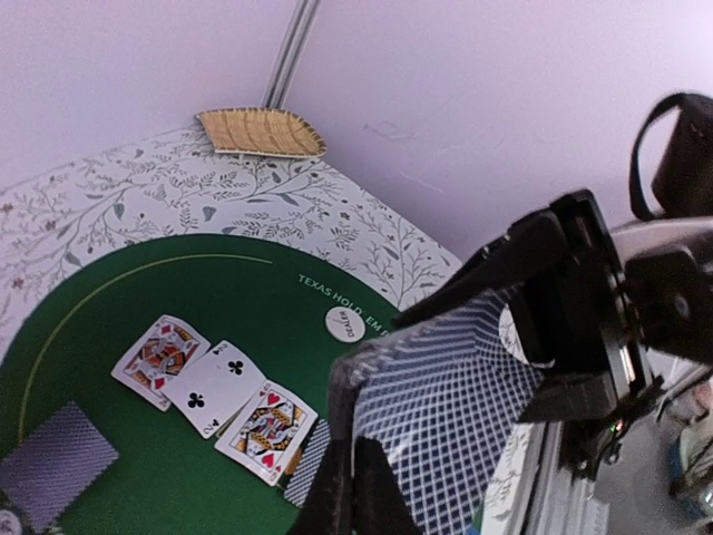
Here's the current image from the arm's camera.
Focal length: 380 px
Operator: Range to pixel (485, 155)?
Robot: 59.2 centimeters
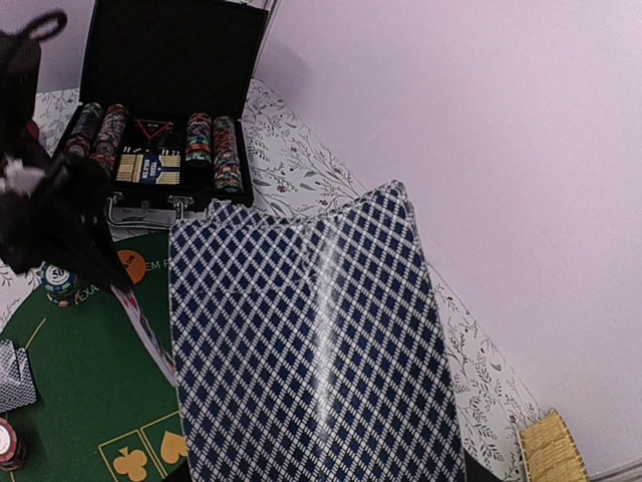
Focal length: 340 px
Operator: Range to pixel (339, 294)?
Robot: 7.4 centimeters
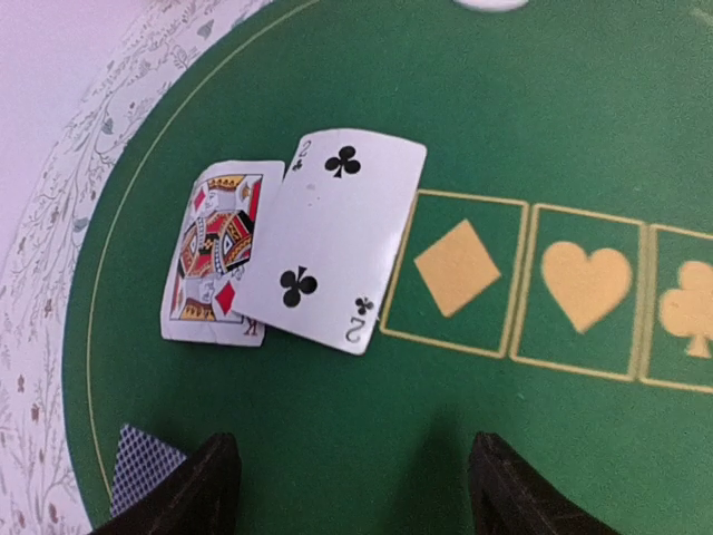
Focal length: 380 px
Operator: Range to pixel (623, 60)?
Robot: 12.6 centimeters
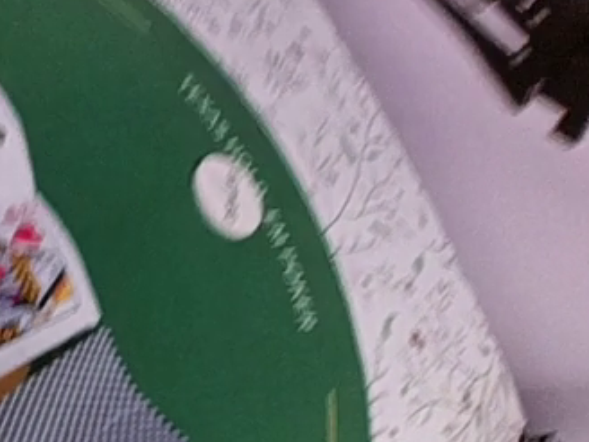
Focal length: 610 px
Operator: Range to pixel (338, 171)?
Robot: 45.4 centimeters
